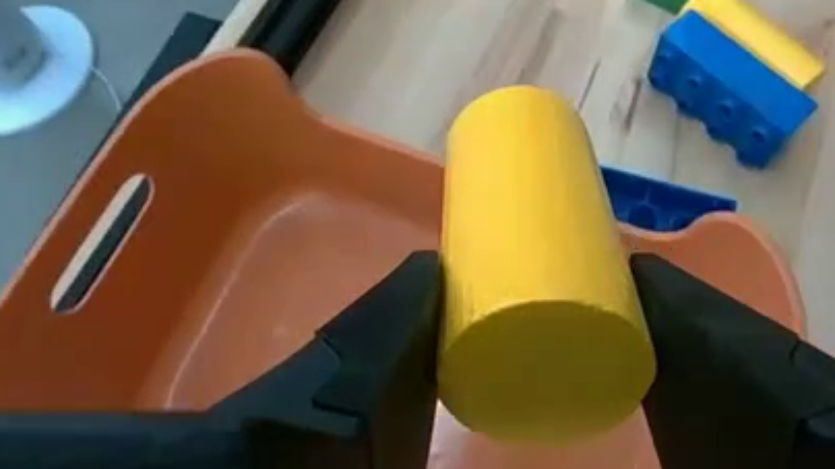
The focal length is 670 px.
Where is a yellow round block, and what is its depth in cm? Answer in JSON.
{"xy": [521, 201], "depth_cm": 9.6}
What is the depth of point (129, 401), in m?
0.227
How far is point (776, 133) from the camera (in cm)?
25.4
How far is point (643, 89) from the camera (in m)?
0.296
